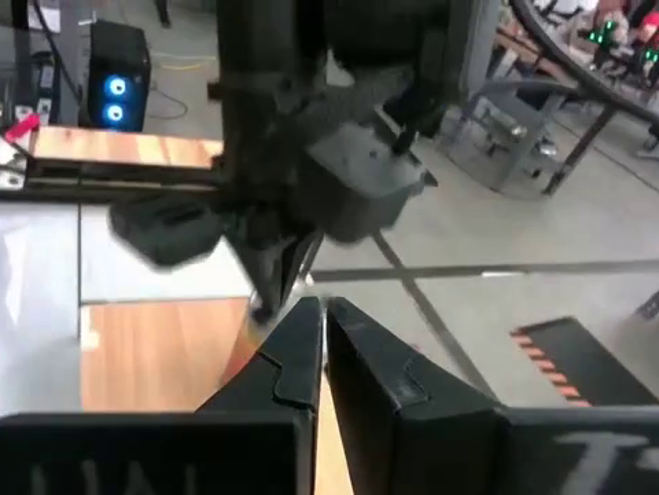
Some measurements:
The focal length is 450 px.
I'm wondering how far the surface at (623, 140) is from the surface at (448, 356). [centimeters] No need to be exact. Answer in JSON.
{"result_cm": 467}
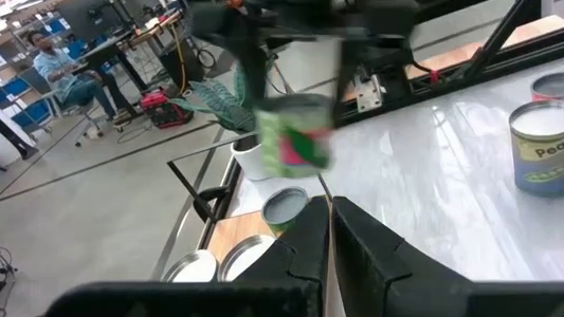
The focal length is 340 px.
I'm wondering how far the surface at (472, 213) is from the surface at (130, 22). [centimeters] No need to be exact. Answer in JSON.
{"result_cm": 463}
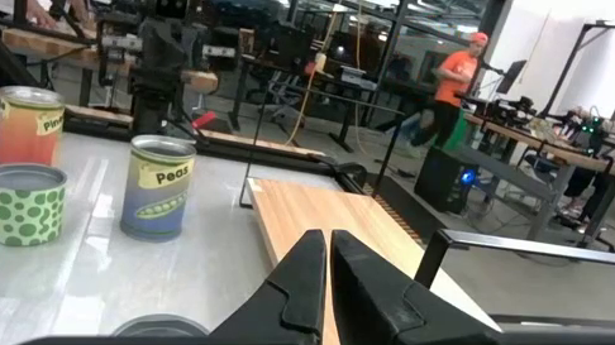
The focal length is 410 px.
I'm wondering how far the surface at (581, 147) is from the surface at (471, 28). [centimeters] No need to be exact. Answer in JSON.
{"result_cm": 243}
